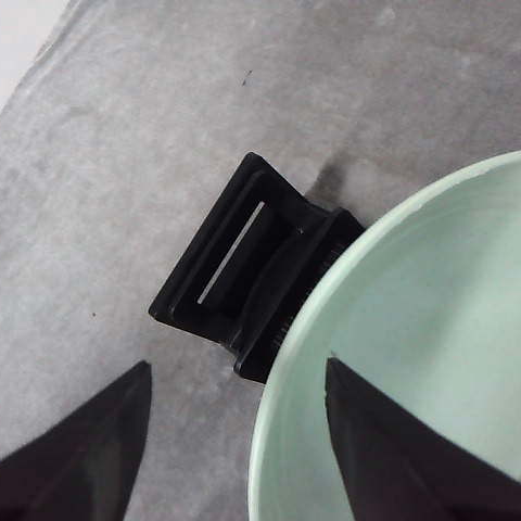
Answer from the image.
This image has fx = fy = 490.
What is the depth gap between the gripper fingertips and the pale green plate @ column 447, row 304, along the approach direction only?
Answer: Still 7 cm.
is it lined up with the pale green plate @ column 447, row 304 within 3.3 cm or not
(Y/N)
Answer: N
